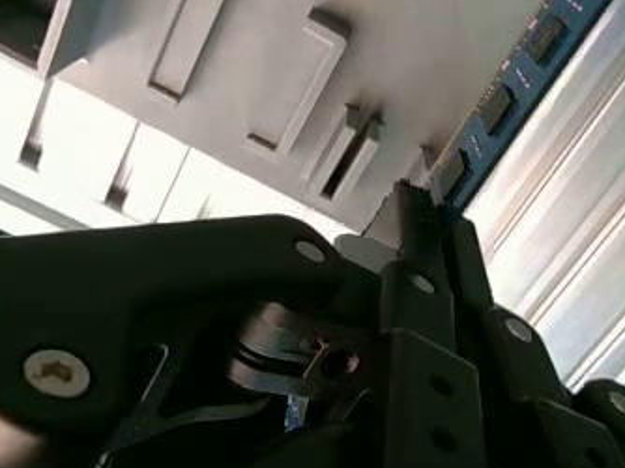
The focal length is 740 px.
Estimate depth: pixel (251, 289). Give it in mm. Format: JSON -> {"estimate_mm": 106}
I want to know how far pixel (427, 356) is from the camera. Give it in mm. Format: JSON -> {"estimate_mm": 101}
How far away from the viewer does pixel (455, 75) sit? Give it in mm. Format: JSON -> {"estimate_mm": 296}
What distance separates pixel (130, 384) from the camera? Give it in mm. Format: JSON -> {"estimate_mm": 81}
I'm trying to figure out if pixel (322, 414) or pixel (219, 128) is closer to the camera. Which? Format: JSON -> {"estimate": "pixel (322, 414)"}
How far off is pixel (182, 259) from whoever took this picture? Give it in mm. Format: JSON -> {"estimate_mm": 103}
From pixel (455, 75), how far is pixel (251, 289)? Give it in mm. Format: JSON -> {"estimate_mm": 212}
